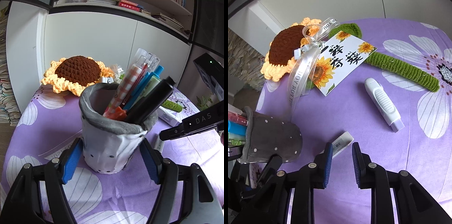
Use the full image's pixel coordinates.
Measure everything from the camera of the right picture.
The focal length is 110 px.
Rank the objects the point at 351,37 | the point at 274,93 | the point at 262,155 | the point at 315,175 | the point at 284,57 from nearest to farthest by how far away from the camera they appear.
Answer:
1. the point at 315,175
2. the point at 262,155
3. the point at 351,37
4. the point at 284,57
5. the point at 274,93

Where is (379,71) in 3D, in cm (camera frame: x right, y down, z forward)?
(6.2, -6.6, 15.4)

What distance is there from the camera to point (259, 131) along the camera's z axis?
0.090 meters

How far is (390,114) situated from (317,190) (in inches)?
5.87

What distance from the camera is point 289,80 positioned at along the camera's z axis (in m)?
0.148

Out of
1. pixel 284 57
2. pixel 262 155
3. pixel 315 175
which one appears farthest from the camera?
pixel 284 57

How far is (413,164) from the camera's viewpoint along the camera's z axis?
0.324ft

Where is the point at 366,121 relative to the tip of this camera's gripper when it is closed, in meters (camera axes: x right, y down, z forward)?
(0.031, -0.031, 0.011)

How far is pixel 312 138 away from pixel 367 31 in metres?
0.260

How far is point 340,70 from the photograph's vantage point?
149 mm

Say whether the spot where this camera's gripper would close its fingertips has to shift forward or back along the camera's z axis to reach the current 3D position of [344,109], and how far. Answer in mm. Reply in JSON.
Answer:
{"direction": "forward", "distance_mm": 27}

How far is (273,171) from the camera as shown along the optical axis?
100 mm

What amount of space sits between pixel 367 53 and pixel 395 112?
0.095m

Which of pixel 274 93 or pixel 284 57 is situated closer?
pixel 284 57

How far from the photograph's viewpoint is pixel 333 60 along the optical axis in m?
0.155

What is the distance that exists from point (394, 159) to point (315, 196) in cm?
13.2

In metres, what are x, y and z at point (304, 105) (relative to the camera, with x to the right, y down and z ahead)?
(-0.063, -0.013, 0.182)

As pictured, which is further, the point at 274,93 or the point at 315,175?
the point at 274,93

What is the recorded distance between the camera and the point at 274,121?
0.395ft

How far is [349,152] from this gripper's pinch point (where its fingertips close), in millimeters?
13

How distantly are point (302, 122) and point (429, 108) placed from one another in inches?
7.98

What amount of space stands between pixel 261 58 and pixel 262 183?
3.256 feet

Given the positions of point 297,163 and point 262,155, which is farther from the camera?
point 297,163

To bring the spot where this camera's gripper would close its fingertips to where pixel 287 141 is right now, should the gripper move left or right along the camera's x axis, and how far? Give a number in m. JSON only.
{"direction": "left", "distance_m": 0.077}

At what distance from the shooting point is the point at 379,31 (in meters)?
0.184

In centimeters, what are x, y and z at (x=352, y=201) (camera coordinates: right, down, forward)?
(1.7, 12.3, 10.7)

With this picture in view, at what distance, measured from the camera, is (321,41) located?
0.543ft
